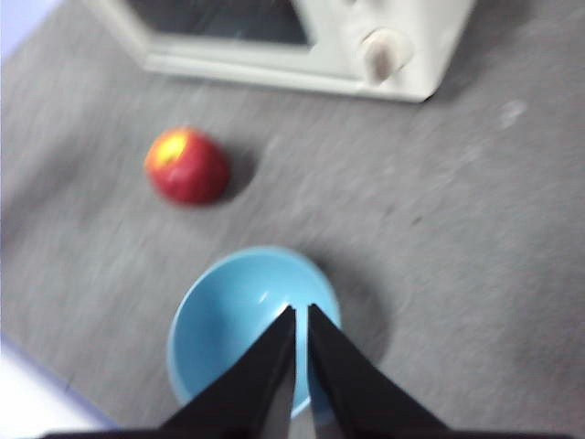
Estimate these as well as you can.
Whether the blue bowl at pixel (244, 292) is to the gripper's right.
no
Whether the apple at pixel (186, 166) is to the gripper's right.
no
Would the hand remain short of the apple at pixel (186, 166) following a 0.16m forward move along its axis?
yes
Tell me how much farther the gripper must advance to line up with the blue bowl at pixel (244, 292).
6.9in forward.
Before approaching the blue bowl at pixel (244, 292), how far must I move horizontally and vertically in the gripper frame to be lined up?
1.7in left, then 3.8in down.
